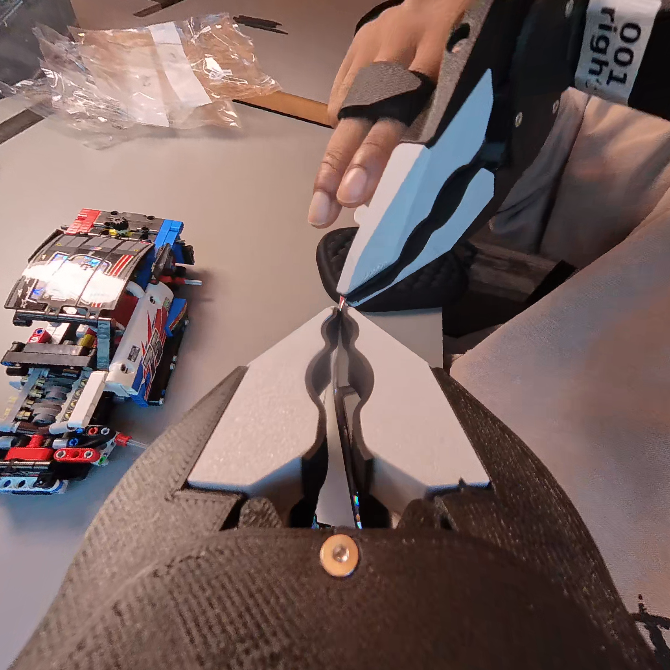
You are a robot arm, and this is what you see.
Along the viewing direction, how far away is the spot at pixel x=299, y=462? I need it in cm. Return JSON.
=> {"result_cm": 7}
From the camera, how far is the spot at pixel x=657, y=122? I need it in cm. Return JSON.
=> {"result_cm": 24}
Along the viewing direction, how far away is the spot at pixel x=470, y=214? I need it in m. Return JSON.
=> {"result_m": 0.16}
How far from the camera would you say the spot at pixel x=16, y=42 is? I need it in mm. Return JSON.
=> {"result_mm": 454}
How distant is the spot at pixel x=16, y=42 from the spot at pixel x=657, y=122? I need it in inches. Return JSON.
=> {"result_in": 30}
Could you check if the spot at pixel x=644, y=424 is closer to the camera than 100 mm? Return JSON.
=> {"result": false}
